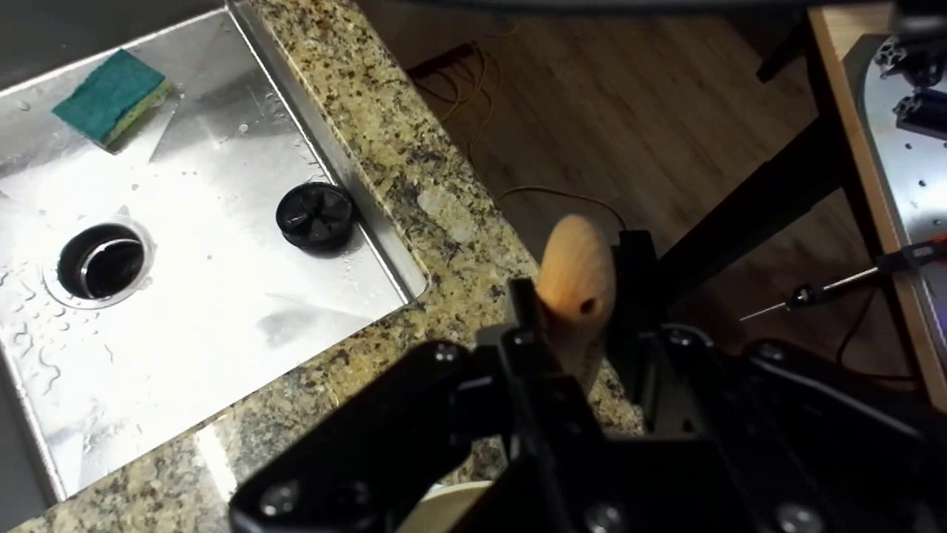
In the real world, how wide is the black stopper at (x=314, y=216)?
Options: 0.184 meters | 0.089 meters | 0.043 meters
0.089 meters
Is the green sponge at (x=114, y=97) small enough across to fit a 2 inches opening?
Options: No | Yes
No
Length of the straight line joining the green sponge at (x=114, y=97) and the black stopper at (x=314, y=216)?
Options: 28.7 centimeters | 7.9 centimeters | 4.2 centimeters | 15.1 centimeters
28.7 centimeters
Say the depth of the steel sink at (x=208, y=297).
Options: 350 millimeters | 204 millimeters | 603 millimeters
603 millimeters
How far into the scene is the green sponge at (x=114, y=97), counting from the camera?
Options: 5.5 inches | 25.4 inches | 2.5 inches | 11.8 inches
25.4 inches
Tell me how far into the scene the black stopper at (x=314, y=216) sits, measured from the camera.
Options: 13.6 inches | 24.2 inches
24.2 inches
